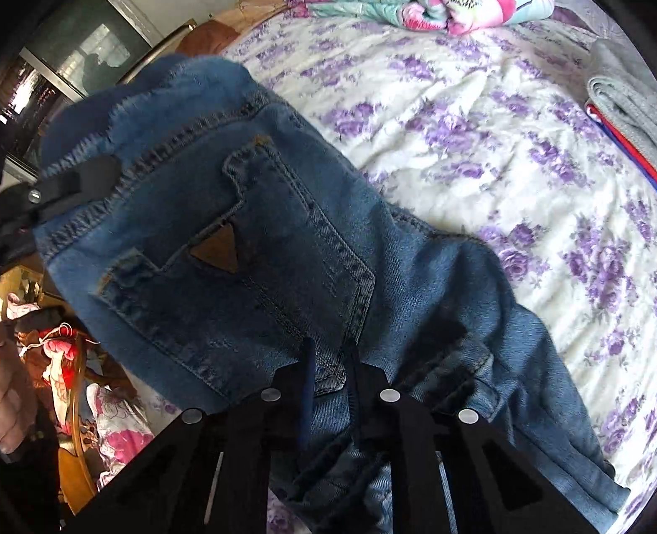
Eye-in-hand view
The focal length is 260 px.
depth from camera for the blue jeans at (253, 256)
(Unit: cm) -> 12.6 cm
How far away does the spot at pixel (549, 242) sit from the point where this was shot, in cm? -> 11.9 cm
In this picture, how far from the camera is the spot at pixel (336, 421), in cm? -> 10.6 cm
